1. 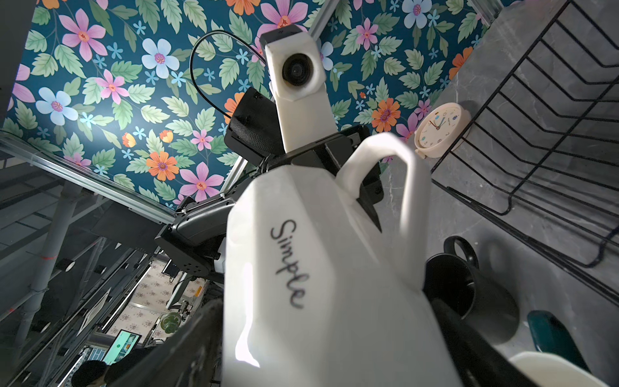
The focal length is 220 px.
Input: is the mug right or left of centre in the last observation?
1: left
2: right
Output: 2
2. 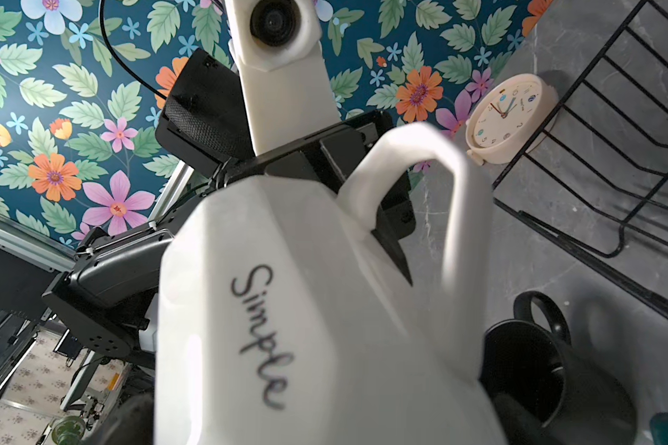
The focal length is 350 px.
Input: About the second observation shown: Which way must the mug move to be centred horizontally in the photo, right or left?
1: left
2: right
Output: 1
